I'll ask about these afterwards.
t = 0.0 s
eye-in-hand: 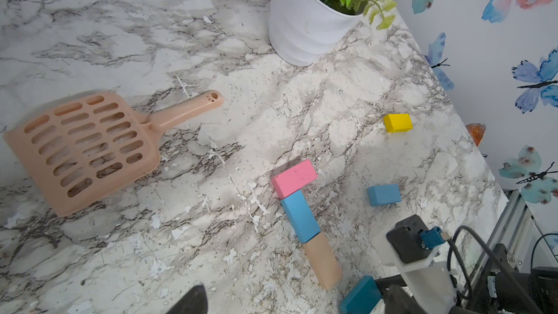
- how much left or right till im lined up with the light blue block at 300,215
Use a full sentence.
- Laterally, the light blue block at 300,215 lies away from the gripper tips by 8 millimetres to the right.
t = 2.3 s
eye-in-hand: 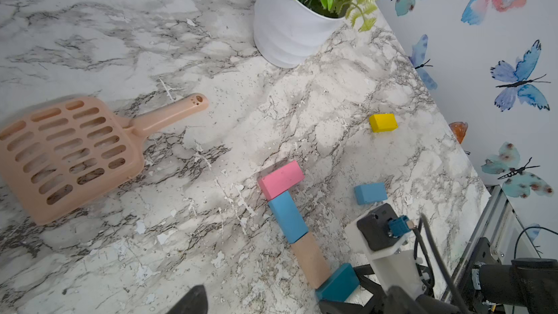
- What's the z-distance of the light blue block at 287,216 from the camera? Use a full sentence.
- From the lens, the light blue block at 287,216 is about 290 millimetres away.
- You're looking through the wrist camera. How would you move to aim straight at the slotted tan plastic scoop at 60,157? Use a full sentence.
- To face the slotted tan plastic scoop at 60,157 head-on, the hand should translate 207 millimetres to the left and 5 millimetres up.
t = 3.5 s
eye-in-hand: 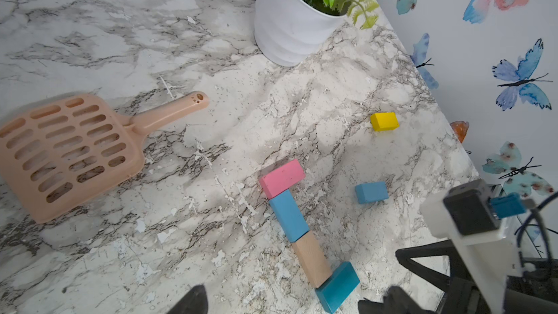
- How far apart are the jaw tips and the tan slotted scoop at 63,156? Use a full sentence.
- From the fingertips, the distance to the tan slotted scoop at 63,156 comes to 236 millimetres.
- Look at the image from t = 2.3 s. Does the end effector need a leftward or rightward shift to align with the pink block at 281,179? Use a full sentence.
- To grasp the pink block at 281,179, the jaws have to slide left.
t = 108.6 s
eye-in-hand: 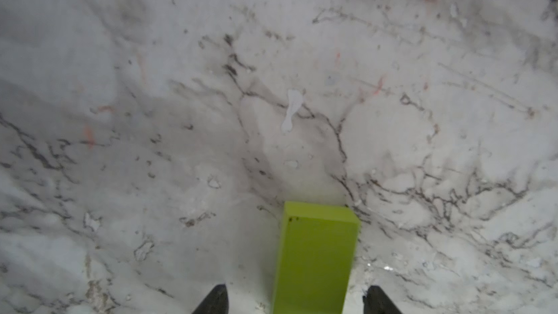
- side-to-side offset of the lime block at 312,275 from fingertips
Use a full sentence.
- The TCP must translate sideways to align with the lime block at 312,275, by 7 millimetres to the right.
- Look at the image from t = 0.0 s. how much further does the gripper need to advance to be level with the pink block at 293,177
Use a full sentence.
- Counting only the direction the gripper points, the pink block at 293,177 is ahead of the jaw tips by 199 millimetres.
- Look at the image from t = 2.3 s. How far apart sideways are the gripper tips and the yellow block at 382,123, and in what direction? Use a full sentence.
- The lateral offset of the yellow block at 382,123 from the gripper fingertips is 174 millimetres to the right.
